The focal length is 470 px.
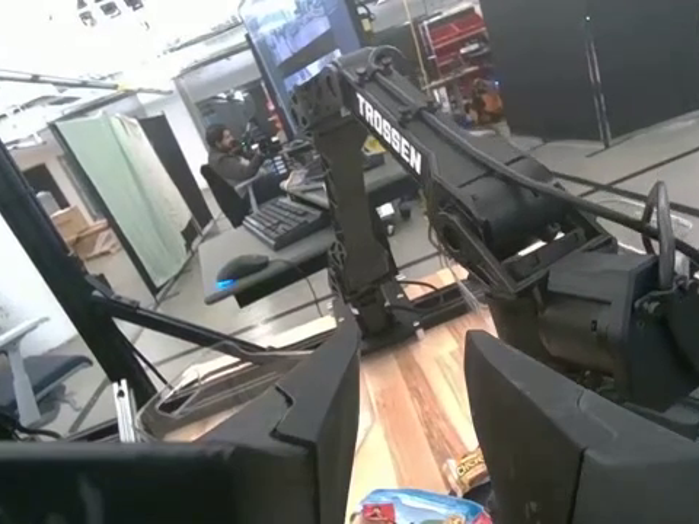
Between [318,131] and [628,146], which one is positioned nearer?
[318,131]

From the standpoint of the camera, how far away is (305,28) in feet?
3.630

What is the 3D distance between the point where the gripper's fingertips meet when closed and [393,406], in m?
0.505

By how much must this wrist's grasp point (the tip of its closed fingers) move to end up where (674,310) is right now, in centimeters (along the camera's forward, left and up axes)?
(11.6, -14.5, -0.5)

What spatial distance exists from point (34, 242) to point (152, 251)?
402.3 centimetres

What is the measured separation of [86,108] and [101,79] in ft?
1.098

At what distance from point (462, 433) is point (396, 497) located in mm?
111

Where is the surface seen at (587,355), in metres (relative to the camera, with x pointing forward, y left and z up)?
(0.241, -0.124, -0.049)

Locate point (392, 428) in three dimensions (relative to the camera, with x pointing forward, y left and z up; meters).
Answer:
(0.551, -0.050, -0.195)

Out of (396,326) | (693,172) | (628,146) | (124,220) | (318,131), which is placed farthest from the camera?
(124,220)

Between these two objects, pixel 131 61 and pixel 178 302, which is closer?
pixel 178 302

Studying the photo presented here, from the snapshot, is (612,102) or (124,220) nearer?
(612,102)

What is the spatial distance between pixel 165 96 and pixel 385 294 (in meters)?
4.534

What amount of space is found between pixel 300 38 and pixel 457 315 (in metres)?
0.807

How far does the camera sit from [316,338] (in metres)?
0.811

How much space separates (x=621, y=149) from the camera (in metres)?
3.699

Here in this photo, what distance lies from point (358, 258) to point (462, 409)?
23.3 centimetres

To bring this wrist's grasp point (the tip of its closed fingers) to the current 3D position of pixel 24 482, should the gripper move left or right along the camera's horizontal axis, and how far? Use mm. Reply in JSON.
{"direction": "left", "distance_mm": 40}

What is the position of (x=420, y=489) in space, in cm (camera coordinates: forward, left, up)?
(43.2, -6.5, -21.0)

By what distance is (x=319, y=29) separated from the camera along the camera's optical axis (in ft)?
3.414

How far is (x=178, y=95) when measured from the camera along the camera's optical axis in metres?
4.547

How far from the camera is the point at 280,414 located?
66mm

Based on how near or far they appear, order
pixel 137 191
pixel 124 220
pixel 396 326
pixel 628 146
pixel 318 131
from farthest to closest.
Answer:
pixel 137 191 > pixel 124 220 > pixel 628 146 > pixel 396 326 > pixel 318 131

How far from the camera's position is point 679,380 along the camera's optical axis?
0.234m

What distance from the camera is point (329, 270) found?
2.314ft

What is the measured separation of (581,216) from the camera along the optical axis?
0.286m

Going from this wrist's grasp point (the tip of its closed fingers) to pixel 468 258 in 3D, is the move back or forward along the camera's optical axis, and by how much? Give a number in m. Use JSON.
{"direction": "forward", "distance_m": 0.183}
